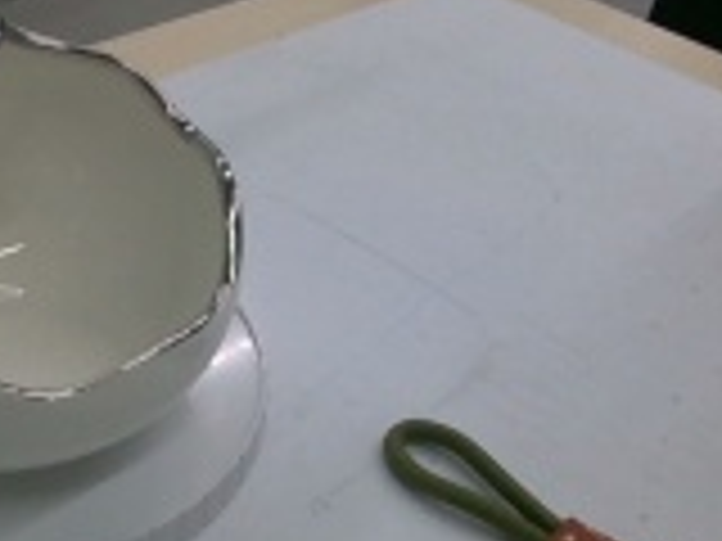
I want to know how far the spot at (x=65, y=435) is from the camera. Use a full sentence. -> The camera sees the spot at (x=65, y=435) at a depth of 24.8 cm.
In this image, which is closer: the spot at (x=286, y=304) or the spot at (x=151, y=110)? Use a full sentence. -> Looking at the spot at (x=286, y=304) and the spot at (x=151, y=110), what sits nearer the lens is the spot at (x=151, y=110).
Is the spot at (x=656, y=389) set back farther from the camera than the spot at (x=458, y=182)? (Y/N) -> N
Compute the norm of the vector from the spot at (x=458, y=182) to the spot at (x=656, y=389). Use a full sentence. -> A string stretched from the spot at (x=458, y=182) to the spot at (x=656, y=389) would measure 15.5 cm.
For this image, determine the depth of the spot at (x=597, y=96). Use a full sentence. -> Relative to the camera, the spot at (x=597, y=96) sits at a depth of 60.7 cm.
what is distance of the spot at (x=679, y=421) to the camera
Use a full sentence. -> The distance from the camera to the spot at (x=679, y=421) is 37.7 cm.
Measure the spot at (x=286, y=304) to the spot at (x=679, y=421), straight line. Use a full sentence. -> As the crow flies, the spot at (x=286, y=304) to the spot at (x=679, y=421) is 15.9 cm.
